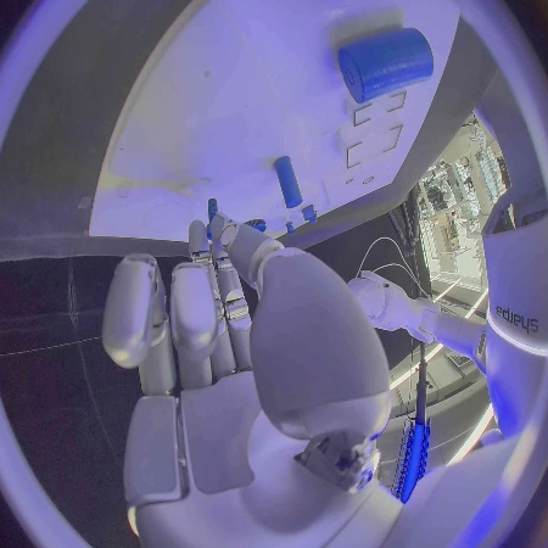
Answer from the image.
Point <145, 162> — depth? Maybe 9.3 centimetres.
Depth-wise, which is further back, point <391, 217> or point <354, 135>? I'd go with point <391, 217>.
What's the difference between how far point <264, 182> is and how far point <235, 89> is from the camera? Close to 11.0 centimetres.
Assess if point <240, 146> is at a larger distance from the camera than point <137, 160>. Yep
What distance separates point <240, 146> from point <264, 182>? About 6.5 centimetres apart.
In the actual world, point <354, 135> is how far from point <391, 217>? 72.9 centimetres or so.
How far are point <235, 89> and point <137, 160> from each other? Roughly 8.4 centimetres in a straight line.
